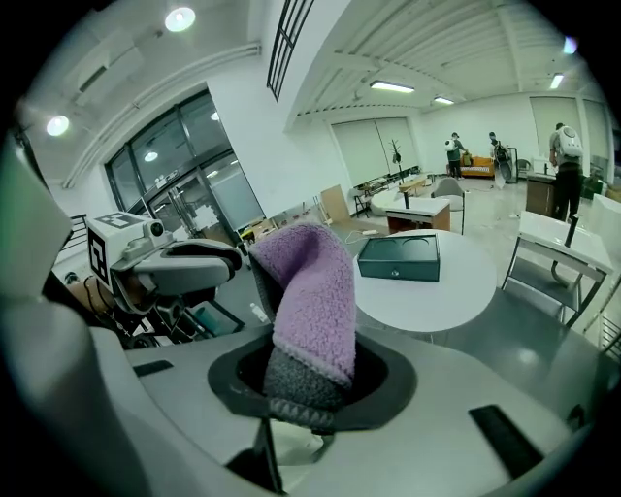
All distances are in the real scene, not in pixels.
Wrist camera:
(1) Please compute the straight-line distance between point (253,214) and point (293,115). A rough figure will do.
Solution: 2.3m
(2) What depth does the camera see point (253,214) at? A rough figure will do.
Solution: 3.4m
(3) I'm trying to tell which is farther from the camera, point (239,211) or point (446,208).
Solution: Point (239,211)
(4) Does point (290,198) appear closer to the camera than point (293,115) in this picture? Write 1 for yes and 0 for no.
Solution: 0
